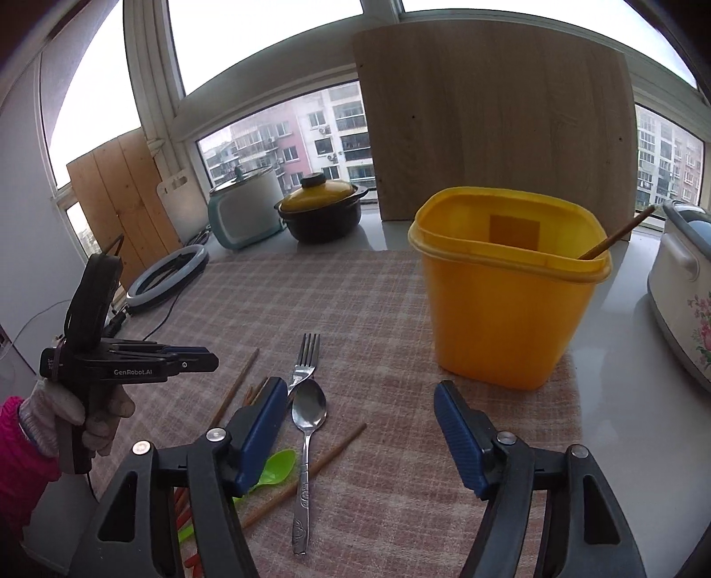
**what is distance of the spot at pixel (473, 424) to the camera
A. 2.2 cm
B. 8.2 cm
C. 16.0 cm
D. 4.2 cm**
B

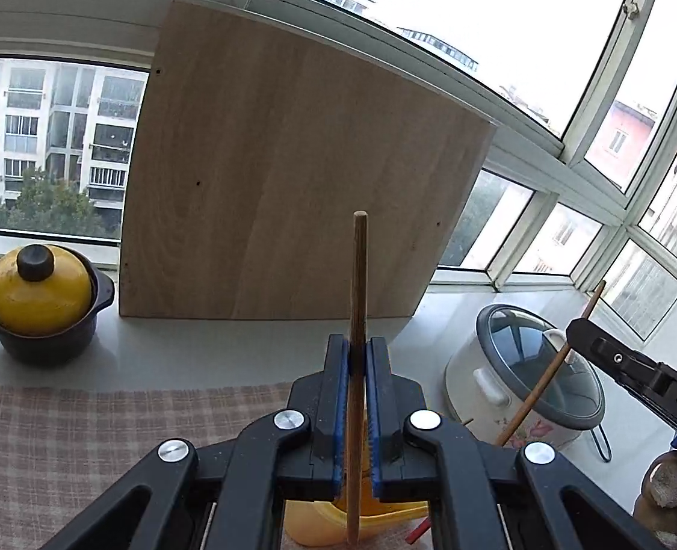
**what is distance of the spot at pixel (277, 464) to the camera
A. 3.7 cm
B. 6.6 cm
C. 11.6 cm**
B

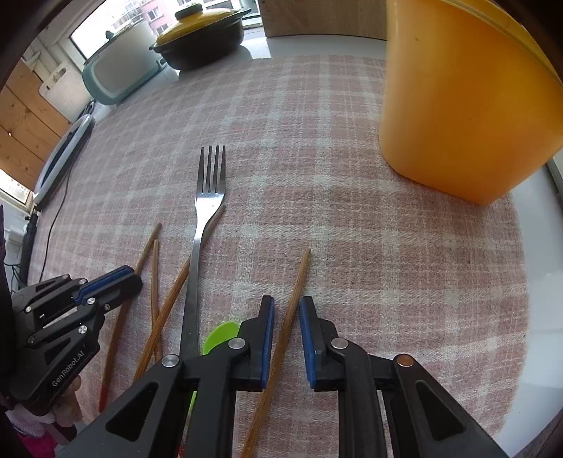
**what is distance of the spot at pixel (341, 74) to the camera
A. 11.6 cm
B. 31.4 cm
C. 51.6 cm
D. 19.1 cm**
D

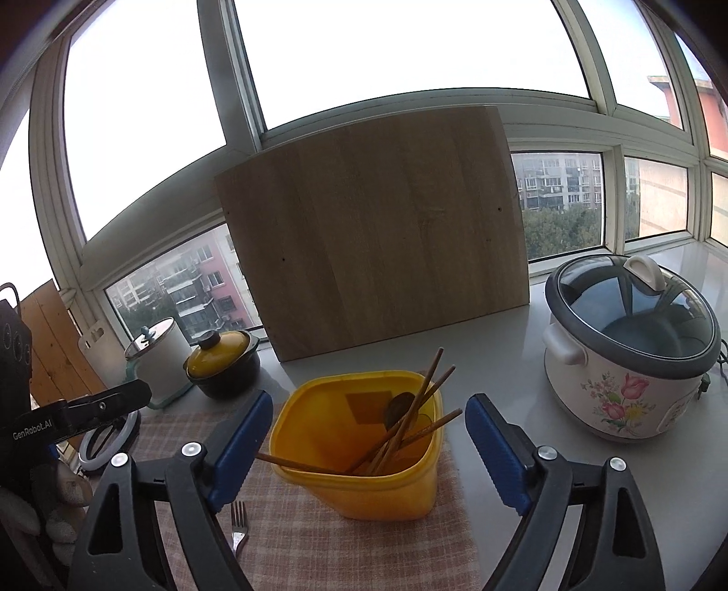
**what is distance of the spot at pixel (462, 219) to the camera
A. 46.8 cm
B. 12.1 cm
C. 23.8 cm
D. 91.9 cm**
A

